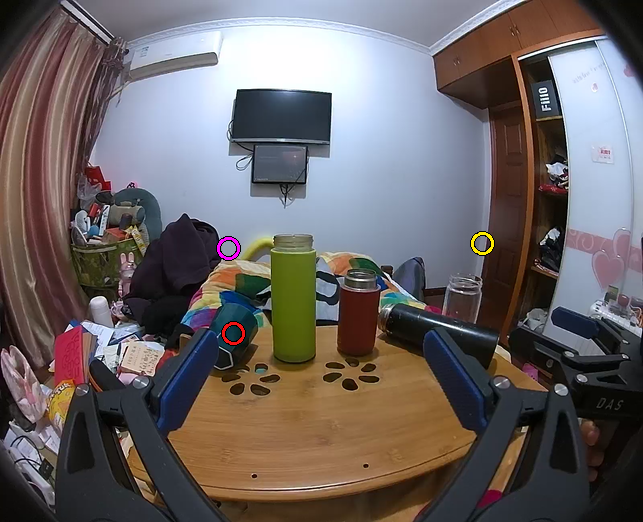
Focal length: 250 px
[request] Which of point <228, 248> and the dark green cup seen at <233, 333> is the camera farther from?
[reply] point <228, 248>
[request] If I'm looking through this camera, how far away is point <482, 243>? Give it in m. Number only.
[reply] 2.273
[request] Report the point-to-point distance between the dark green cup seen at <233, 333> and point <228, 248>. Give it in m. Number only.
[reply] 1.650
